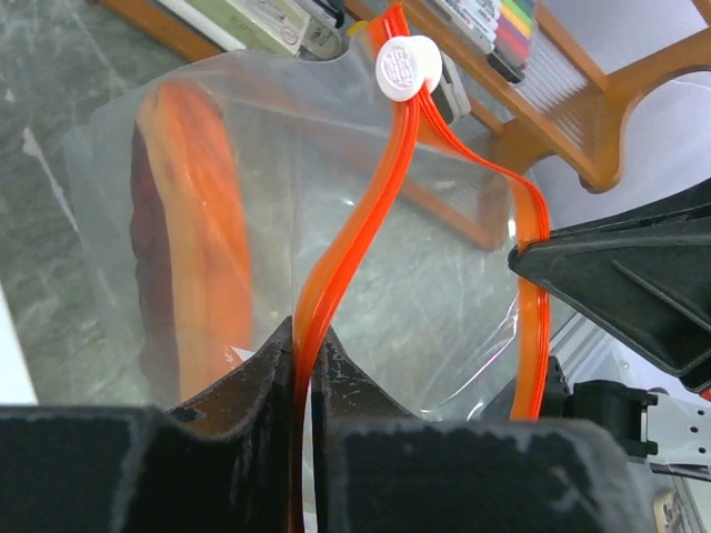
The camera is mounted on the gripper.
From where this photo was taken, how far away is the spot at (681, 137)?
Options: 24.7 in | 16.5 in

24.7 in

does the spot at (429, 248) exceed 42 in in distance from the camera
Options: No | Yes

No

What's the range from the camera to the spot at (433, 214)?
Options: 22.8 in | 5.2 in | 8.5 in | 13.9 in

22.8 in

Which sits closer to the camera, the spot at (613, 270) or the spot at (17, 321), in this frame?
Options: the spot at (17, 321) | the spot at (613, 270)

the spot at (613, 270)

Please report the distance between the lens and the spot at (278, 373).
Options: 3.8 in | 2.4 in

3.8 in

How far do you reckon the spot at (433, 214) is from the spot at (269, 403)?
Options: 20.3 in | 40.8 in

20.3 in

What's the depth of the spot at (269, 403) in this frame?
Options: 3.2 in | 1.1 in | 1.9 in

3.2 in

